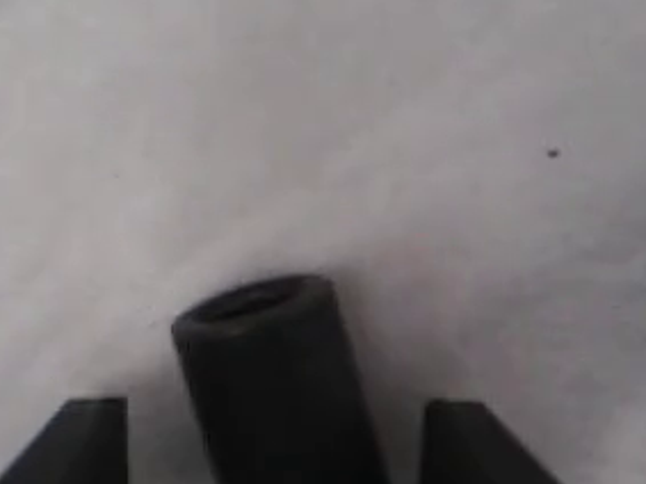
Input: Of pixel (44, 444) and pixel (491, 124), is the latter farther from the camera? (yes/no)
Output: yes
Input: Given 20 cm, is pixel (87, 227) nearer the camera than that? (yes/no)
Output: yes
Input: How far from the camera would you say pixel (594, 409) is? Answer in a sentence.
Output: Pixel (594, 409) appears at a camera distance of 13 cm.
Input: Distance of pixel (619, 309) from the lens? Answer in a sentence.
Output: Measured from the camera, pixel (619, 309) is 13 cm away.
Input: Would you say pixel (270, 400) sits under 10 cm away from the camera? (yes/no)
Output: no
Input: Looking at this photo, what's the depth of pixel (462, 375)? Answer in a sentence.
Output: The camera is separated from pixel (462, 375) by 13 cm.
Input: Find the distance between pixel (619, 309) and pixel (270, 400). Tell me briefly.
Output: Straight-line distance, pixel (619, 309) to pixel (270, 400): 4 cm.
